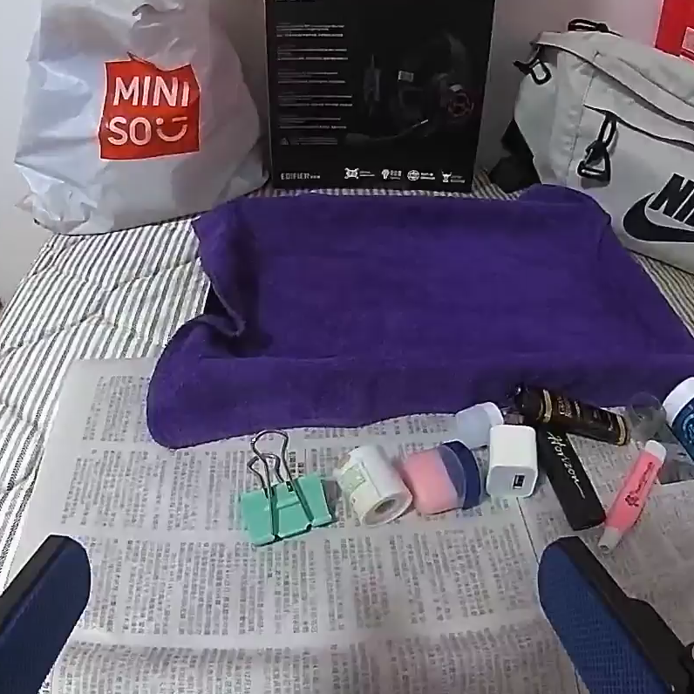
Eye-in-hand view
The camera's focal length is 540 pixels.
Consider two statements: the white tape roll is to the right of the white charger cube located at <512, 463>, and the white tape roll is to the left of the white charger cube located at <512, 463>. Which statement fails, the first claim or the second claim? Answer: the first claim
Seen from behind a backlit sign showing this photo, does the white charger cube located at <512, 463> appear to the left or right of the white tape roll? Answer: left
